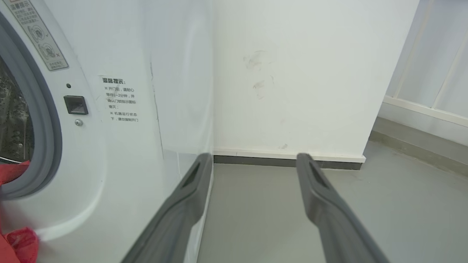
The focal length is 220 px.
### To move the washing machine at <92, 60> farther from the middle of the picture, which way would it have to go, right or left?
Left

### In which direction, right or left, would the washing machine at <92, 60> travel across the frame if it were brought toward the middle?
Right

